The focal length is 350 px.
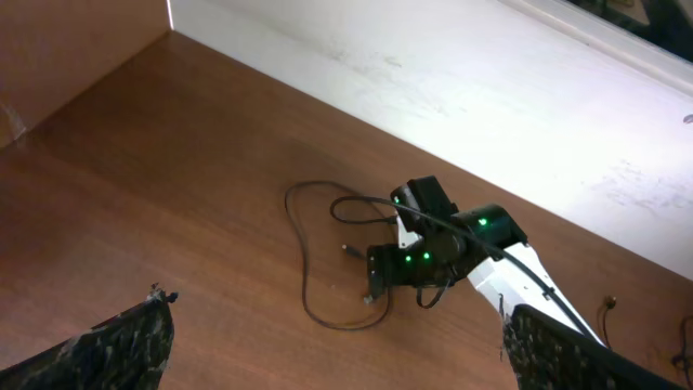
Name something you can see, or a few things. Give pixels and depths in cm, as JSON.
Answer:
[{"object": "pale wall", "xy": [455, 87], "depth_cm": 72.4}]

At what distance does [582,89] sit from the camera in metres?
0.649

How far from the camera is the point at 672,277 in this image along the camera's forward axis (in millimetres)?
890

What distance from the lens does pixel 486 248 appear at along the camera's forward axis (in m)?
0.369

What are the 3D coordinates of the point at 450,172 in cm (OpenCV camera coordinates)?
(25.1, -5.6, 85.2)

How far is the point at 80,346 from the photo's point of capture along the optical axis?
0.216 feet

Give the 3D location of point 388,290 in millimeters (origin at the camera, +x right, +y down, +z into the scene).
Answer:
(73, 171, 634)

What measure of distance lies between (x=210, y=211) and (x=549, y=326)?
605 millimetres

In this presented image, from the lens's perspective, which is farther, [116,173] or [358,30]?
[358,30]

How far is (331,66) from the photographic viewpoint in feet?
2.555

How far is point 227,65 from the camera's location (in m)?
0.825

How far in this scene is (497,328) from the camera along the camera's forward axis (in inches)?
25.90

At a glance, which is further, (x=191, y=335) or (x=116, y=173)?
(x=116, y=173)

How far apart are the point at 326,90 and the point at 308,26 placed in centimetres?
14.9

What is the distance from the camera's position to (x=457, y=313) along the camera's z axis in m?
0.649

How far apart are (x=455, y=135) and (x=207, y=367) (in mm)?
667

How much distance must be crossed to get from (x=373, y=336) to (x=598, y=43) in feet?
2.016

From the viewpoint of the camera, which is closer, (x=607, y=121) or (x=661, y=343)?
(x=607, y=121)
